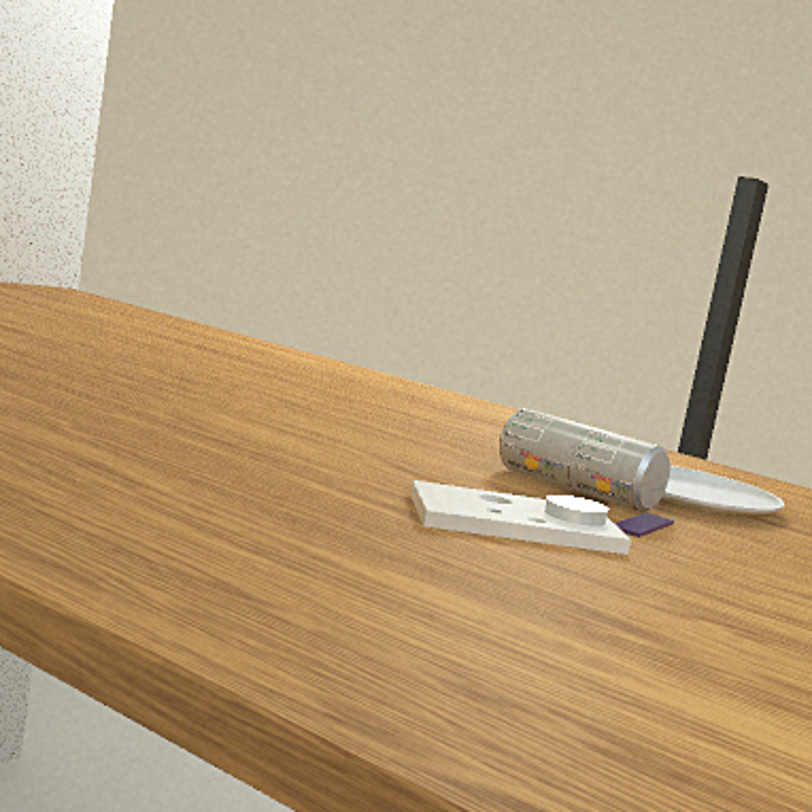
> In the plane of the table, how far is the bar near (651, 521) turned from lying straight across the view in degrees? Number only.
57
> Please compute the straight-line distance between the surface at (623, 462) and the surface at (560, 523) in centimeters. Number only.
14.1
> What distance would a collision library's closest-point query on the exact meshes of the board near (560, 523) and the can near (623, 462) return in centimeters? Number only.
5.4
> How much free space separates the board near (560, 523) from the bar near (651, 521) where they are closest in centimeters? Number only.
0.6
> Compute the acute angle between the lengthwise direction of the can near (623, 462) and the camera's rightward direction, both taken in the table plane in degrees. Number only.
41
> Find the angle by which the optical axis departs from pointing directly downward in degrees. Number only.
82
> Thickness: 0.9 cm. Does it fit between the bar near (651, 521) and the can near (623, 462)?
No.
